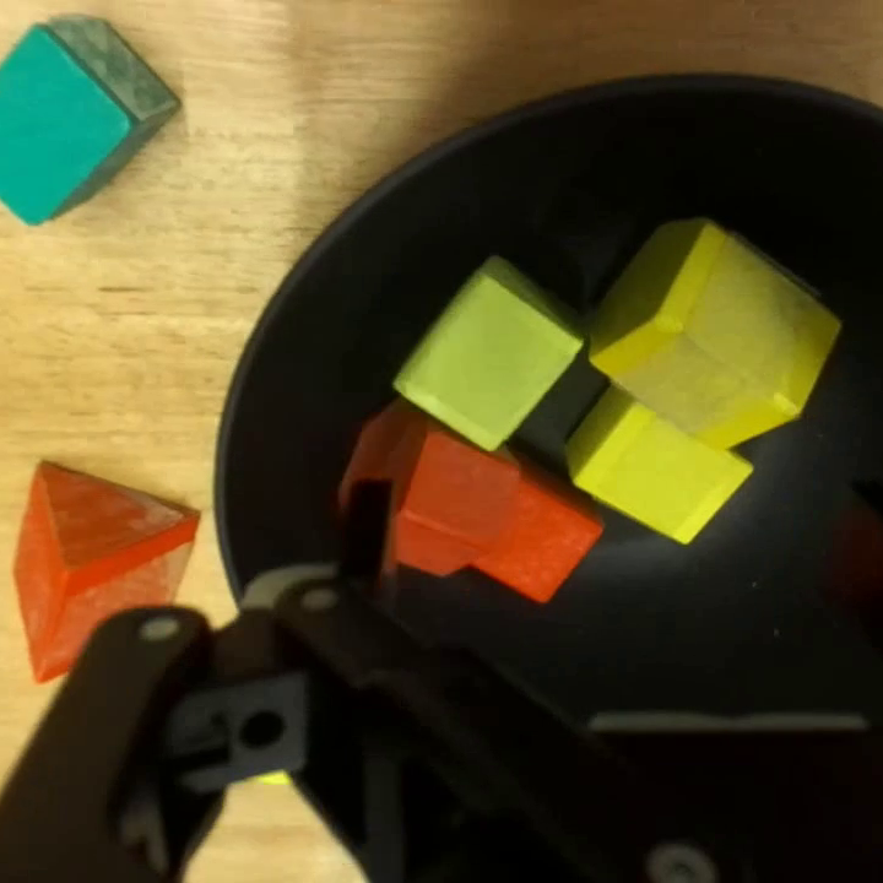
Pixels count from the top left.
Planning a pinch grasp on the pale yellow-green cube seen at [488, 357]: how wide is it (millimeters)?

37 mm

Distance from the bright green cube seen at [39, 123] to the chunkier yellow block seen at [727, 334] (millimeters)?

142 mm

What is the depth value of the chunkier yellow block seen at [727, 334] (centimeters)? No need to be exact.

19 cm

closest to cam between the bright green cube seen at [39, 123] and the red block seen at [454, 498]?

the bright green cube

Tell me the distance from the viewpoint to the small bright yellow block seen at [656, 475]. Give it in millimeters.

220 mm

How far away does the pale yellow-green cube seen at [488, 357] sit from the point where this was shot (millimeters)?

199 mm

